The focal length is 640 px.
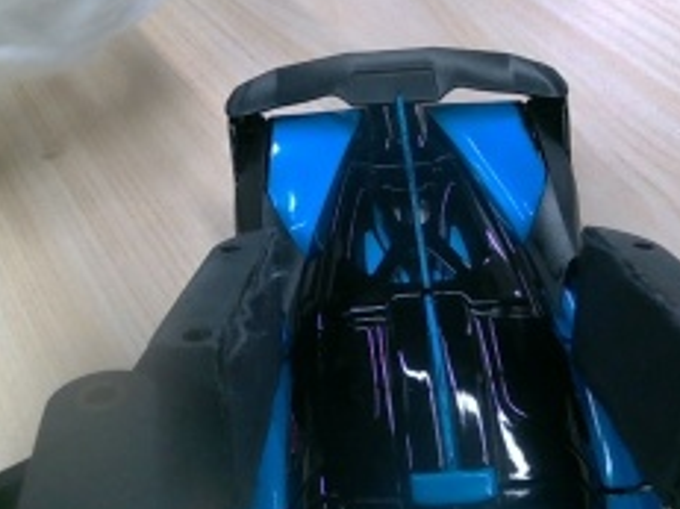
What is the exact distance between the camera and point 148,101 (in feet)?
0.585

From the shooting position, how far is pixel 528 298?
0.297 ft

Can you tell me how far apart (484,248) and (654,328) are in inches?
1.18

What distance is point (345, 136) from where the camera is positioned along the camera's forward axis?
0.117m

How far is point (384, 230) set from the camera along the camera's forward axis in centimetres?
9.9

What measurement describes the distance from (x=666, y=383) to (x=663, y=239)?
84 mm

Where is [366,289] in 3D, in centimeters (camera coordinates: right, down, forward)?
(0.4, 0.5, 9.2)

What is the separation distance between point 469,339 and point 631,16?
0.479 feet

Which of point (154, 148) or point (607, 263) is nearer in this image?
point (607, 263)

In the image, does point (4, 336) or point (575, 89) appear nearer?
point (4, 336)

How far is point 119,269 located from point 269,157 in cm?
5.4

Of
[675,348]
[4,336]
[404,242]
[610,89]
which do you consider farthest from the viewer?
[610,89]

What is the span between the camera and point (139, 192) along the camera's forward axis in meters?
0.160

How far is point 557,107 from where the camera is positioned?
0.379 feet

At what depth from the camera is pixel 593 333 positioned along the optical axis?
0.275 feet

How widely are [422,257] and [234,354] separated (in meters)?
0.035

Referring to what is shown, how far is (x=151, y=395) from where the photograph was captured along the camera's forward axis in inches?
2.43

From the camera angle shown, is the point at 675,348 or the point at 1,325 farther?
the point at 1,325

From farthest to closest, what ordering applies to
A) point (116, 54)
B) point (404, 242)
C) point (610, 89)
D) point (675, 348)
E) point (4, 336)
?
point (116, 54) > point (610, 89) > point (4, 336) > point (404, 242) > point (675, 348)

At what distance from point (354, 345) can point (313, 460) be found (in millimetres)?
16

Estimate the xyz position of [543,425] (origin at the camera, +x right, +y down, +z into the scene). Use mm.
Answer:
(26, 22, 82)

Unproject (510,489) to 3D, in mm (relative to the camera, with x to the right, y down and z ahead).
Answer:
(21, 29, 78)

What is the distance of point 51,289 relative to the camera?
0.480 feet
